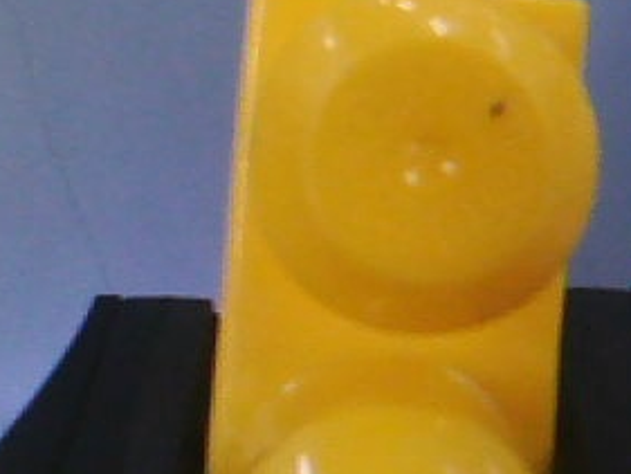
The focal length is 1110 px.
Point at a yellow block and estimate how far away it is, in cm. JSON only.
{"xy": [412, 194], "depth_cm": 9.3}
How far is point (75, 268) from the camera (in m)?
1.13
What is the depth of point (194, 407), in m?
0.10
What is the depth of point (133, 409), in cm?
10.0
